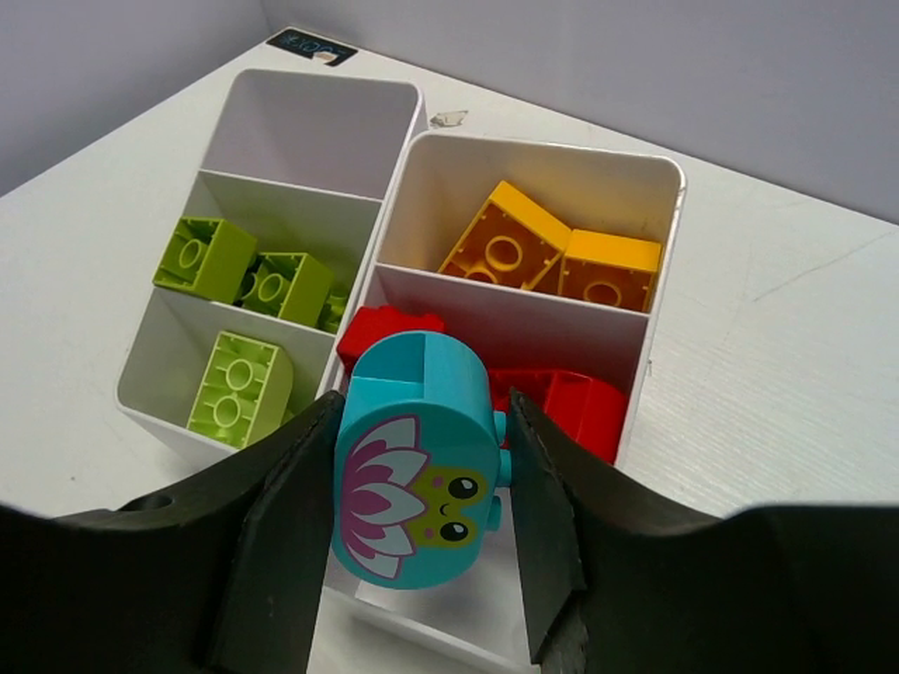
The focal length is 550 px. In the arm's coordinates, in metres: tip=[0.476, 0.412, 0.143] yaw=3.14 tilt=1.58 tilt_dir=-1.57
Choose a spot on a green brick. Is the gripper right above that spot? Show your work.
Green brick: at (247, 378)
Going straight down, the gripper lands at: (426, 406)
Error right in the image ~ -0.087 m
Error up in the image ~ 0.055 m
Image right, in the arm's axes = (cos(yaw), sin(yaw)) = (cos(3.14), sin(3.14)) = (-1.000, 0.002)
Image up, in the arm's axes = (-sin(yaw), cos(yaw)) = (-0.002, -1.000)
Move = error right * image right + error up * image up = -0.087 * (-1.000, 0.002) + 0.055 * (-0.002, -1.000) = (0.087, -0.055) m
New position = tip + move = (0.476, 0.412) + (0.087, -0.055) = (0.563, 0.357) m
Distance to move = sqrt(0.087**2 + (-0.055)**2) = 0.103 m
Lined up (within 0.02 m)? 0.103 >= 0.02, so no
